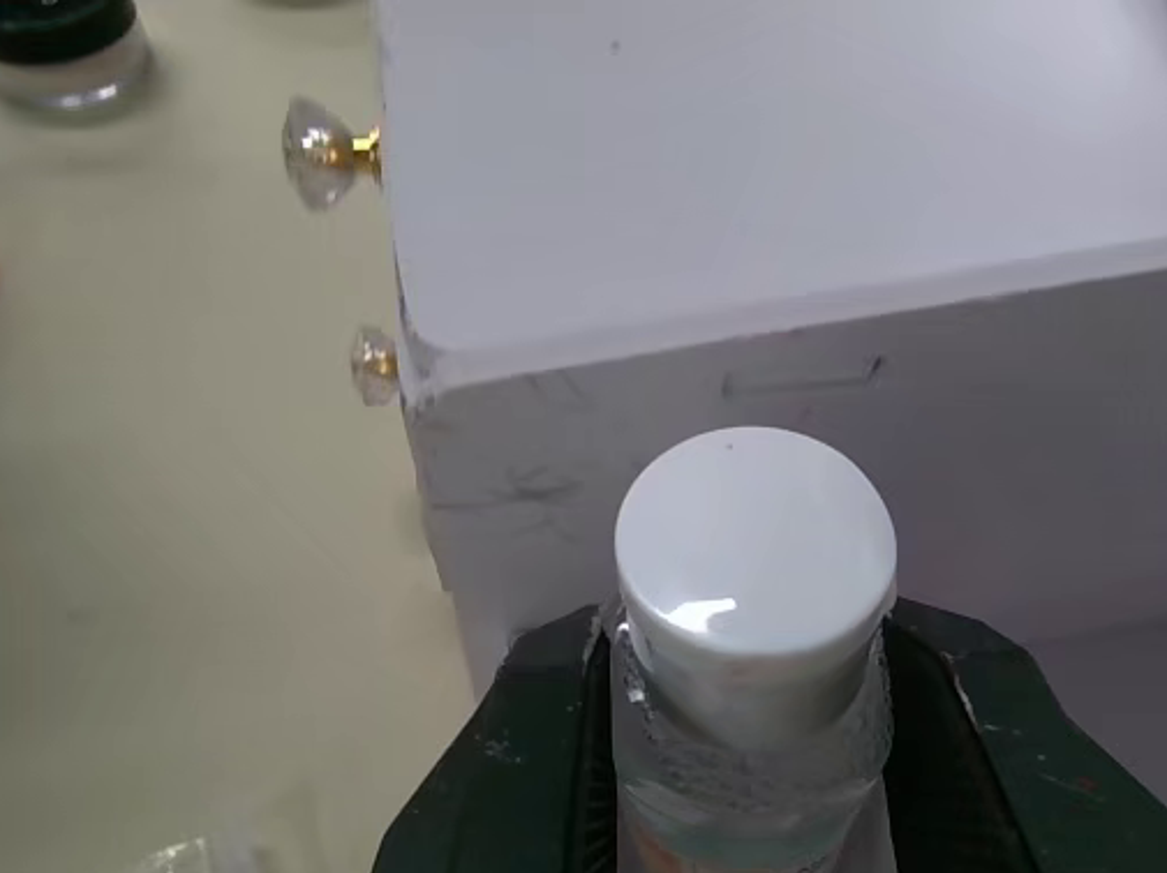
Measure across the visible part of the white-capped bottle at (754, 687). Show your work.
Actual size ≈ 2.4 cm
Opposite edges: (620, 687), (886, 687)
Size in pixels = 886 − 620 = 266 px
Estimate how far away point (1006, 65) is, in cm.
12.8
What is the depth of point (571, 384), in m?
0.099
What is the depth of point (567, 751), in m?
0.068
